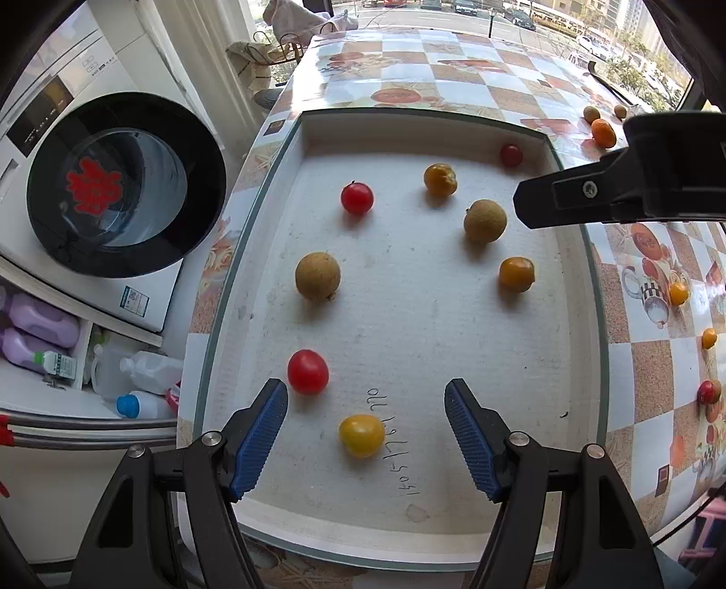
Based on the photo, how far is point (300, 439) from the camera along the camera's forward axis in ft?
0.456

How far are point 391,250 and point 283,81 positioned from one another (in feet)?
4.310

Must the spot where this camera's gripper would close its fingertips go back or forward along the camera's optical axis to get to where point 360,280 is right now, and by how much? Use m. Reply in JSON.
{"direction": "forward", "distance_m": 0.035}

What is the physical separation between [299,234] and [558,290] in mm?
179

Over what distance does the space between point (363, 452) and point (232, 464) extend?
0.070 metres

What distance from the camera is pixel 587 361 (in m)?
0.121

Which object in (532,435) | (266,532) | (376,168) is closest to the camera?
(266,532)

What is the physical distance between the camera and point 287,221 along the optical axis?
0.188 metres

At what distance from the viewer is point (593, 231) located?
0.168 metres

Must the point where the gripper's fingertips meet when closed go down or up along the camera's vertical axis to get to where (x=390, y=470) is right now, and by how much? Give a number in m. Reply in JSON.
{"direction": "down", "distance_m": 0.050}

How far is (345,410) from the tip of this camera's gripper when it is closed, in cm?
2.4

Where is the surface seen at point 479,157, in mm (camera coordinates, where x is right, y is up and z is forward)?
(94, 127, 194)

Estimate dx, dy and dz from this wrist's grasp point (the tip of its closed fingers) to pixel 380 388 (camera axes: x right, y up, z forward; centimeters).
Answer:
(0.8, -0.7, 1.3)

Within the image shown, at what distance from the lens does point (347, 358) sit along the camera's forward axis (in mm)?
151

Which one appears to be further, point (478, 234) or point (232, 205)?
point (232, 205)

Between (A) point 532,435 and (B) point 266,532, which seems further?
(A) point 532,435

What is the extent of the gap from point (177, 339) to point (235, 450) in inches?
36.09

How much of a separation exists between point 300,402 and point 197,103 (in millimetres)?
1303

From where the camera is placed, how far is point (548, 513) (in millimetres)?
101

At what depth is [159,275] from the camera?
71.7cm

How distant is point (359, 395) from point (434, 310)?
0.063 metres

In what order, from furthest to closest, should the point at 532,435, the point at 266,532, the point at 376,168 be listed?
the point at 376,168, the point at 532,435, the point at 266,532

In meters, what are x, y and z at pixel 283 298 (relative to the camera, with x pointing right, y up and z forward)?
(-0.051, 0.007, 0.168)

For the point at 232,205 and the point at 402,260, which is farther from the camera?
the point at 232,205

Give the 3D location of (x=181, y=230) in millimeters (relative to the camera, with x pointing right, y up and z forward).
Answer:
(-435, 188, 538)

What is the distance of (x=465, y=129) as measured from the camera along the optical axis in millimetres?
182

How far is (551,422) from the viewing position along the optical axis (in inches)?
5.03
